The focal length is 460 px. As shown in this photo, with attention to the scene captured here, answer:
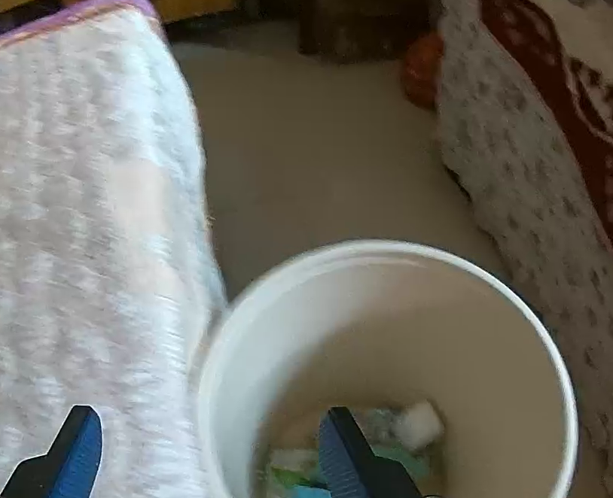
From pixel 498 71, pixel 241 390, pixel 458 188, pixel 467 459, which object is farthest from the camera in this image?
pixel 458 188

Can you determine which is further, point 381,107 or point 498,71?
point 381,107

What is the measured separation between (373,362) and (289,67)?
1.114 m

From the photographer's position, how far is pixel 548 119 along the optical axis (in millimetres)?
551

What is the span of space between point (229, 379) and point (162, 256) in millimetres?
106

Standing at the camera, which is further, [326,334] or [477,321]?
[326,334]

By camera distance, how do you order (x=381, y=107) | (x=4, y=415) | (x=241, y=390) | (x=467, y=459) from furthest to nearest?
(x=381, y=107)
(x=467, y=459)
(x=241, y=390)
(x=4, y=415)

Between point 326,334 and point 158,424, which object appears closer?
point 158,424

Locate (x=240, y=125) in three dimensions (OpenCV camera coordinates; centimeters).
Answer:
(-15.7, -31.5, 114.4)

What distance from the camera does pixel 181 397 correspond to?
202mm

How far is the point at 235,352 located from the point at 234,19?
1569 millimetres

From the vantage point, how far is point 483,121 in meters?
0.747

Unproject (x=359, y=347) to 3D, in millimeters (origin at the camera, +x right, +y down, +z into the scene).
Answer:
(52, 92, 436)

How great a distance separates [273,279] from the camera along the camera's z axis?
0.339 meters

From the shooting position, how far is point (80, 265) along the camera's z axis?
0.246 meters

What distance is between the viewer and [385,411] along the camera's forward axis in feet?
1.612

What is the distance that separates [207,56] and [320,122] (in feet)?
1.822

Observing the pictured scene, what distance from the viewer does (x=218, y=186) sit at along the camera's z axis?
0.988m

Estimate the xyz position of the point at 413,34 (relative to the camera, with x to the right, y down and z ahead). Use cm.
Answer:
(36.1, -66.5, 131.9)

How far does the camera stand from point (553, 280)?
63.2 centimetres

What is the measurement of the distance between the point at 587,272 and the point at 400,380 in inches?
11.95

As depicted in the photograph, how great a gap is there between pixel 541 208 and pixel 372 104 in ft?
2.153

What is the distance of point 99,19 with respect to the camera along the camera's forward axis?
0.558 meters
